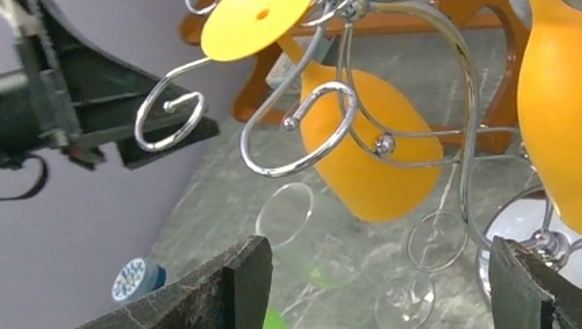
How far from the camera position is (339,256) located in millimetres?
479

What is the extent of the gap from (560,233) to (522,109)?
9.71 inches

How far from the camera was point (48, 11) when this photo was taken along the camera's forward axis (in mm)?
406

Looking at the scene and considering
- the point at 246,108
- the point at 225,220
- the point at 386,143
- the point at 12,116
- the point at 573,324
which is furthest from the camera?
the point at 246,108

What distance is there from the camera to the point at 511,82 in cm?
58.0

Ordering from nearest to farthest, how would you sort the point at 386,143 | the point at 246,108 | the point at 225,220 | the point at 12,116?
1. the point at 386,143
2. the point at 12,116
3. the point at 225,220
4. the point at 246,108

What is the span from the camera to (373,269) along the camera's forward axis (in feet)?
2.02

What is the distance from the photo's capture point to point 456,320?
51.4cm

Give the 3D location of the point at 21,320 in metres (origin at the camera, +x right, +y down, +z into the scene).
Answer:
(-0.351, 0.207, 0.855)

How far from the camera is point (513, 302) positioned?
0.353ft

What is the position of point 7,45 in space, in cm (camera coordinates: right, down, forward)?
(-36.2, -15.5, 85.0)

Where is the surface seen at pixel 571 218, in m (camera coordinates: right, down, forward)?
(0.143, 0.027, 0.281)

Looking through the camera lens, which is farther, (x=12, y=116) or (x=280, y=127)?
(x=280, y=127)

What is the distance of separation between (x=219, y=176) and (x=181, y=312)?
84.7 centimetres

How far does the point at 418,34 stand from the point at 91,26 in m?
0.47

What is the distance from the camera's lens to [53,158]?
883 millimetres

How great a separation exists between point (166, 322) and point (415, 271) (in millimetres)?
510

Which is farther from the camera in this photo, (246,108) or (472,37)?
(246,108)

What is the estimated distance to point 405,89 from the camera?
750 millimetres

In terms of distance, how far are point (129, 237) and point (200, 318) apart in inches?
34.68

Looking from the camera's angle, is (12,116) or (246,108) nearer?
(12,116)

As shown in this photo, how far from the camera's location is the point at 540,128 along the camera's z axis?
0.25 m

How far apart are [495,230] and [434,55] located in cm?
30.8
